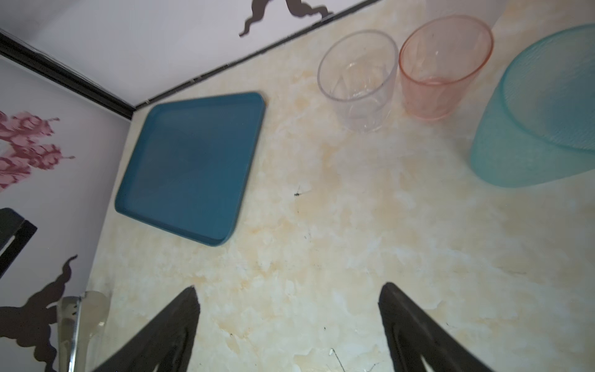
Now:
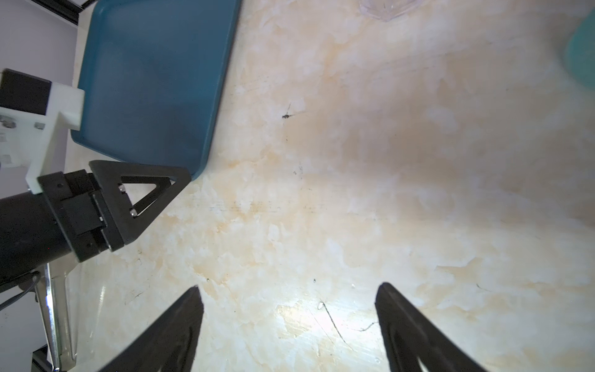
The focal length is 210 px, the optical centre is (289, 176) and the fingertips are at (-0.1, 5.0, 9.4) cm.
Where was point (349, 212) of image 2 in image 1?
[348, 268]
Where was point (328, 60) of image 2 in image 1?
[325, 157]
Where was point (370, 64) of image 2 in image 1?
[354, 161]
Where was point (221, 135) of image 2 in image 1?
[246, 207]
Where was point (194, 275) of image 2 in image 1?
[218, 331]
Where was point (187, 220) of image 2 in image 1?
[214, 279]
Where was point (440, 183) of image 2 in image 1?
[410, 244]
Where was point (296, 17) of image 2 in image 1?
[302, 127]
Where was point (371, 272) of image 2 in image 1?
[369, 318]
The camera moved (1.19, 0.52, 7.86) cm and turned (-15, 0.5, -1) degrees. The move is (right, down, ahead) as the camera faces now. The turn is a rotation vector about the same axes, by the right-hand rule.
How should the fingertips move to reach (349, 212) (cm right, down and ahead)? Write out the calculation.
Match in image 1: (348, 268)
Lens distortion: small
Corrected for the turn = (348, 268) rotated by (15, -0.5, 1) degrees = (341, 209)
Shift in x = 341 - 349 = -8 px, too small to triangulate
Estimated depth ≈ 18.7 cm
Right of the camera ≈ 5.3 cm
Down from the camera ≈ 3.0 cm
Offset = (right, down, depth) - fingertips = (5.3, 3.0, 18.7) - (-0.1, 5.0, 9.4) = (5.4, -2.0, 9.3) cm
Between the fingers? no
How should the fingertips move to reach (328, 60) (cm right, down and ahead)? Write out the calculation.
Match in image 1: (325, 157)
Lens distortion: small, but non-square pixels can throw off triangulation
Estimated depth ≈ 20.9 cm
Right of the camera ≈ 3.9 cm
Down from the camera ≈ -10.9 cm
Offset = (right, down, depth) - fingertips = (3.9, -10.9, 20.9) - (-0.1, 5.0, 9.4) = (4.0, -15.9, 11.5) cm
Between the fingers? no
